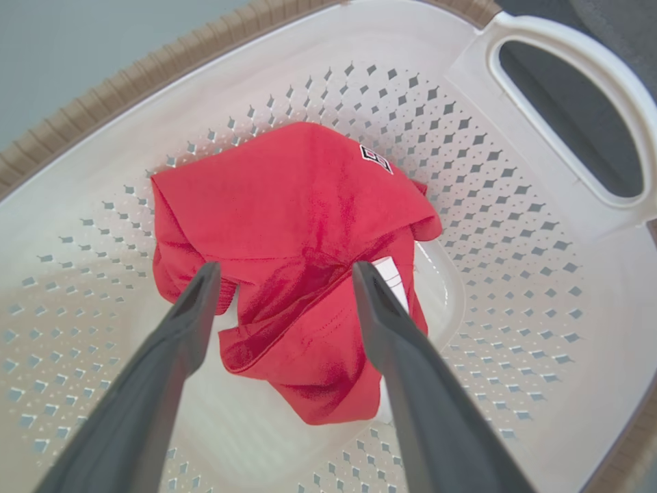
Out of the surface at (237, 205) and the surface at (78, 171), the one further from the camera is the surface at (237, 205).
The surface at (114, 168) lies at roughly 15 cm from the camera.
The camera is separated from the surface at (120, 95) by 13 cm.
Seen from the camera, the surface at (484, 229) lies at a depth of 23 cm.
